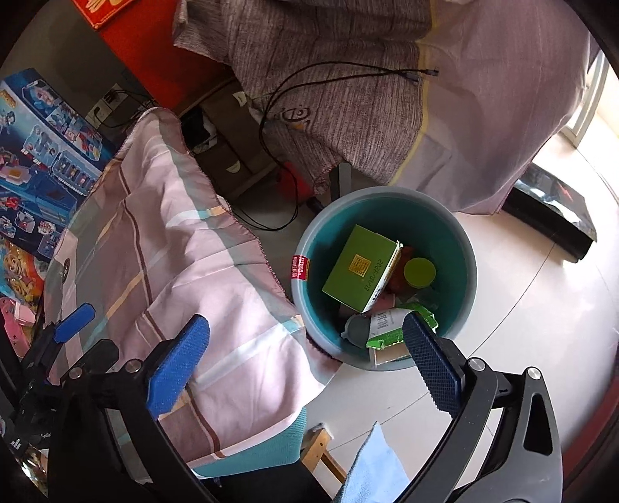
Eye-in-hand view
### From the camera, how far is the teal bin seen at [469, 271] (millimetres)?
233 mm

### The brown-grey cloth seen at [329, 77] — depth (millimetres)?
329 mm

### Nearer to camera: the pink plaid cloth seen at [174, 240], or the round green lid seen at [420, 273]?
The pink plaid cloth

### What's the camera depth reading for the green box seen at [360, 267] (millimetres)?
281 mm

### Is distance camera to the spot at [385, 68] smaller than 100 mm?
No

